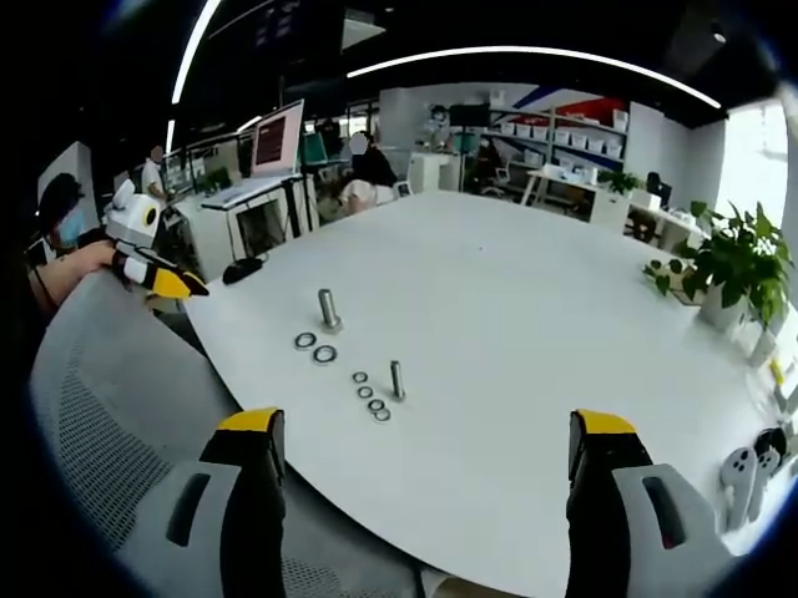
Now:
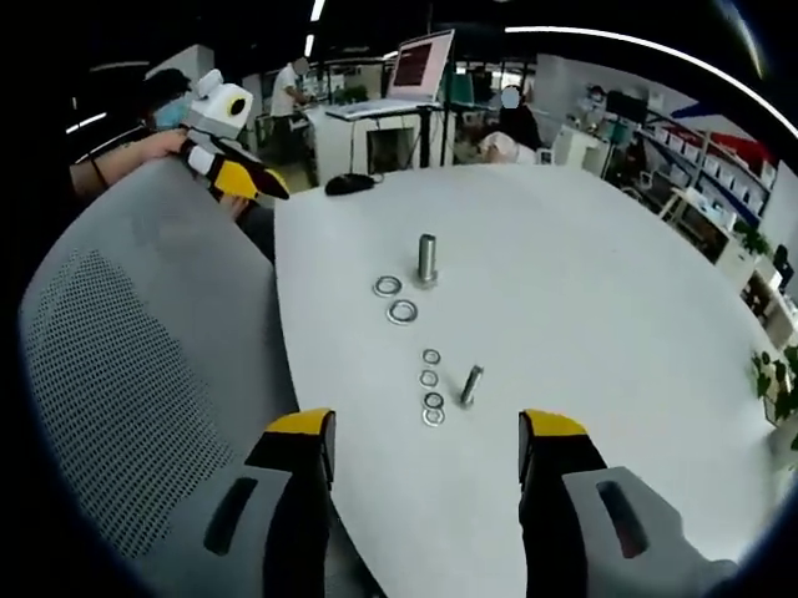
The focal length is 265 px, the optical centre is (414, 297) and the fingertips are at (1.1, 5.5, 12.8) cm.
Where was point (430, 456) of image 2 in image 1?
[393, 443]
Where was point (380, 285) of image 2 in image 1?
[299, 342]
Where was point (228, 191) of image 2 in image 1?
[165, 296]
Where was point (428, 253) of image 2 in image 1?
[328, 304]
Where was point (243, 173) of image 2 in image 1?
[174, 278]
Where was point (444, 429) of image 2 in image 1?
[392, 421]
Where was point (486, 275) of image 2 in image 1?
[380, 306]
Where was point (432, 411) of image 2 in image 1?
[378, 412]
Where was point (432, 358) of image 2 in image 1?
[361, 377]
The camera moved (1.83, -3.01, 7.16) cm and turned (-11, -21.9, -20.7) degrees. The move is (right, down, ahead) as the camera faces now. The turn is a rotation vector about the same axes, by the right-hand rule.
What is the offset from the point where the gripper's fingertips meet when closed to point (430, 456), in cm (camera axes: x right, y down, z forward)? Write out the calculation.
Match in image 1: (393, 443)
Lens distortion: too large to triangulate
Depth ≈ 18.9 cm
Right of the camera ≈ 1.3 cm
Down from the camera ≈ 13.1 cm
Offset = (right, down, depth) − fingertips = (1.3, 13.1, 18.9) − (1.1, 5.5, 12.8) = (0.2, 7.6, 6.1) cm
Would the fingertips close on that exact spot? no
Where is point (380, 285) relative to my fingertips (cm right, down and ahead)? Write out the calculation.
Match in image 1: (299, 342)
Lens distortion: too large to triangulate
Depth ≈ 33.2 cm
Right of the camera = (x − centre x) × depth / focal length = (380 − 414) × 33.2 / 265 = -4.3 cm
Down from the camera = (y − centre y) × depth / focal length = (285 − 297) × 33.2 / 265 = -1.5 cm
Offset = (right, down, depth) − fingertips = (-4.3, -1.5, 33.2) − (1.1, 5.5, 12.8) = (-5.4, -7.0, 20.4) cm
Would the fingertips close on that exact spot? no
